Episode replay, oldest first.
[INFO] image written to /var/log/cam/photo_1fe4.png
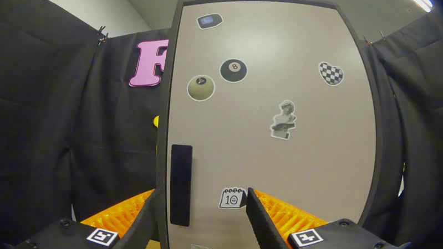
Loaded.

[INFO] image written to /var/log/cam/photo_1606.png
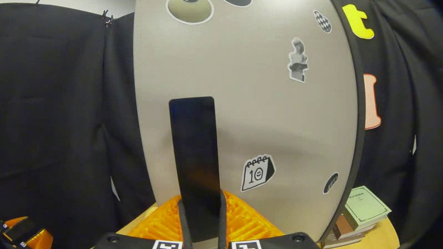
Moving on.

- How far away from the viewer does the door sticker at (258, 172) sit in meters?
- 0.212 m
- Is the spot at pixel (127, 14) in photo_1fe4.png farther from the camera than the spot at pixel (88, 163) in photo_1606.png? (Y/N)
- Y
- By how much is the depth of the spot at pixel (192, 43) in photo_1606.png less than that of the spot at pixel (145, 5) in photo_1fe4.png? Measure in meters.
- 1.532 m
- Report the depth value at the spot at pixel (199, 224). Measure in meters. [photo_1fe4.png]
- 0.248 m
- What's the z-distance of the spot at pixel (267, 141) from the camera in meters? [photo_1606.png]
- 0.212 m
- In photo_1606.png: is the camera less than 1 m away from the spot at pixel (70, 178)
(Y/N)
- Y
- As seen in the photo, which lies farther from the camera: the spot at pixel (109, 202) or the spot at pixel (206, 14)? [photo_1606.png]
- the spot at pixel (109, 202)
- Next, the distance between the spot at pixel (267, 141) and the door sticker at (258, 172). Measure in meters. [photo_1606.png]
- 0.046 m
